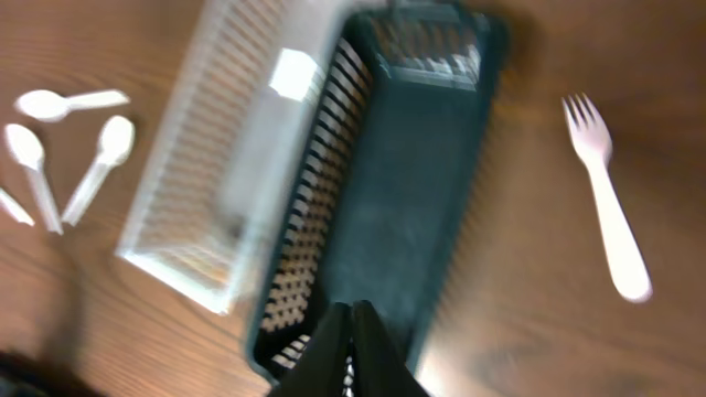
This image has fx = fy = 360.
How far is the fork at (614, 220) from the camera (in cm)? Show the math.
True span ≈ 16.8 cm
Opposite edges: (578, 96), (638, 301)
Span in pixels = √((638 - 578)² + (301 - 96)²) = 214 px
Depth = focal length × true span / span in pixels = 360 × 16.8 / 214 = 28.3 cm
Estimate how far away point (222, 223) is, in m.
0.39
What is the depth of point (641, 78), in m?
0.28
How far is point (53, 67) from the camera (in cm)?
52.5
